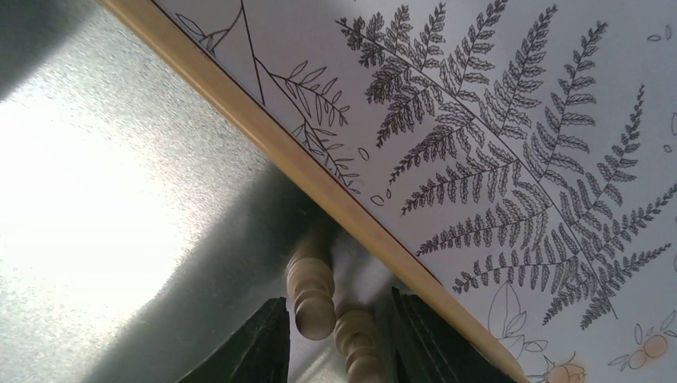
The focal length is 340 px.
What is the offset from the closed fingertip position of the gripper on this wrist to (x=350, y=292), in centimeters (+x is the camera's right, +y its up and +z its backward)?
(0.2, -0.1, -2.7)

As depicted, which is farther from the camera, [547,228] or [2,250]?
[547,228]

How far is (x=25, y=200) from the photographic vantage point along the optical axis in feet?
0.322

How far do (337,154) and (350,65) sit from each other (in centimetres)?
2.8

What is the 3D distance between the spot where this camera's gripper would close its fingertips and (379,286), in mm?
30

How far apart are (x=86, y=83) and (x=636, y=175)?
0.190 metres

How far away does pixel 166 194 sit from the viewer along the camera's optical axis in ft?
0.344

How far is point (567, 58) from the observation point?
0.116 metres

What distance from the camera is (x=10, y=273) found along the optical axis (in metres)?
0.102

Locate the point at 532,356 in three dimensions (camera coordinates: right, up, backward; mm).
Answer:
(82, -69, -145)

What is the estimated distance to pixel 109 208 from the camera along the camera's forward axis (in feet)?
0.337

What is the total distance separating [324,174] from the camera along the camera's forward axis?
0.370 ft

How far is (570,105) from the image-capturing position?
12.0 centimetres

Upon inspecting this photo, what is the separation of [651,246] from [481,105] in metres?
0.099

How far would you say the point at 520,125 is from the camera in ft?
0.392

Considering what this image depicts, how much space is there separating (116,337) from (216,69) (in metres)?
0.093

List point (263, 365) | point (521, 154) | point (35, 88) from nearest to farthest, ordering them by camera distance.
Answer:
point (263, 365) < point (35, 88) < point (521, 154)

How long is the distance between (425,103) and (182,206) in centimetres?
8.4

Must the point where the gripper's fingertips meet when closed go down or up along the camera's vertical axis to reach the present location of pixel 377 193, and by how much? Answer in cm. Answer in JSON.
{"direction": "up", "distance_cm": 3.4}

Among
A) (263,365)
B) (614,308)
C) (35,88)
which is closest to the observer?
(263,365)

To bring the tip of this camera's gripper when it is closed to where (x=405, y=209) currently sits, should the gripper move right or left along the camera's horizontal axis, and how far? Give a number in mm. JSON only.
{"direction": "right", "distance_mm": 21}

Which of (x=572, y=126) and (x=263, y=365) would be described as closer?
(x=263, y=365)

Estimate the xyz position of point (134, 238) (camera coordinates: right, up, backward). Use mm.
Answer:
(-64, -14, -106)

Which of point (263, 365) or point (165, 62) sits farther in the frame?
point (165, 62)

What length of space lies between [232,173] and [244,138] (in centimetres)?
1.2

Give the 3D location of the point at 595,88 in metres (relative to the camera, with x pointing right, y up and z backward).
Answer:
(0.091, 0.038, -0.120)

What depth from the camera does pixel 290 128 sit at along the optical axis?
0.108m
